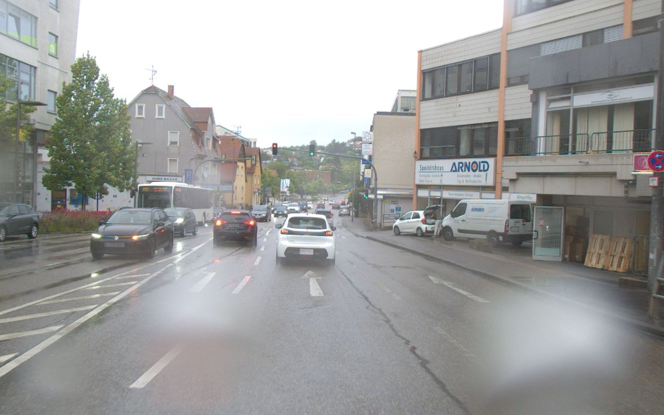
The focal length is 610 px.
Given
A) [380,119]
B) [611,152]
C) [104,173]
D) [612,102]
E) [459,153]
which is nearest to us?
[611,152]

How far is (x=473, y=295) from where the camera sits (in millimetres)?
12309

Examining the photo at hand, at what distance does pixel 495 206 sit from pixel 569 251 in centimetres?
634

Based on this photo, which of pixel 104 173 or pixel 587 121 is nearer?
pixel 587 121

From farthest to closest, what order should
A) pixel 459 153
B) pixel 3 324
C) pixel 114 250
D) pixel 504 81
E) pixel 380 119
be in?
pixel 380 119 → pixel 459 153 → pixel 504 81 → pixel 114 250 → pixel 3 324

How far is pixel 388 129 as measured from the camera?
2391 inches

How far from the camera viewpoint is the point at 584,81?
23049 mm

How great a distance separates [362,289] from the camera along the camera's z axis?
12412 mm

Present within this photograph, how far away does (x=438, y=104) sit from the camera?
38664 millimetres

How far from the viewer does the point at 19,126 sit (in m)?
29.7

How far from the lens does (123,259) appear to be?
1792 cm

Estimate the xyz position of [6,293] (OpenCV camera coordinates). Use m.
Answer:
(-5.69, 1.43, 10.67)

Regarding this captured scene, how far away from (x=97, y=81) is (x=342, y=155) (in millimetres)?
20681

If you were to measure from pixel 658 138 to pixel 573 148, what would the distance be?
3743mm

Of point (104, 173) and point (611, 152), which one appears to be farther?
point (104, 173)

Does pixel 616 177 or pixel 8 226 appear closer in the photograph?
pixel 616 177

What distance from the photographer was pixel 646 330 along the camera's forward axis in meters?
8.68

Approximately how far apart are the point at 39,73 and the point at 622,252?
136ft

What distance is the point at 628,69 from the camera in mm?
21312

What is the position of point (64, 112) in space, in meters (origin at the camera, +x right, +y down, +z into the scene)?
(-19.59, -6.66, 44.62)

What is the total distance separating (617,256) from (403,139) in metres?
39.5

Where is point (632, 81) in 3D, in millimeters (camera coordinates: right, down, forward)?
(10932, -4384, 22011)

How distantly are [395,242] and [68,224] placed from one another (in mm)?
17335
